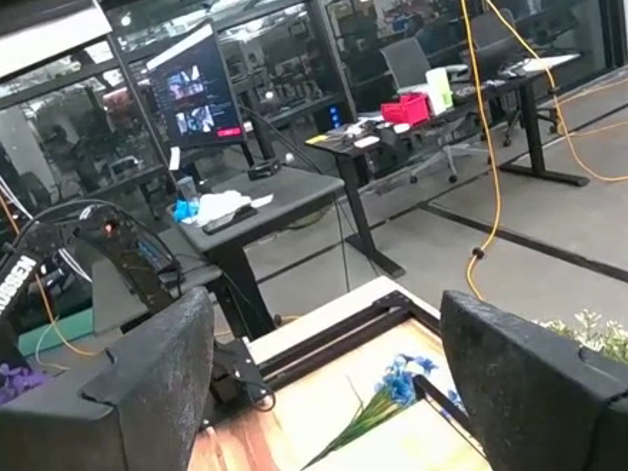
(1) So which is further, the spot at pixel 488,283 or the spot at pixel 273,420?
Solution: the spot at pixel 488,283
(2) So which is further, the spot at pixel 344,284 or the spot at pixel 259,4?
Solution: the spot at pixel 259,4
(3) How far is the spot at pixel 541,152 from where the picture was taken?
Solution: about 328cm
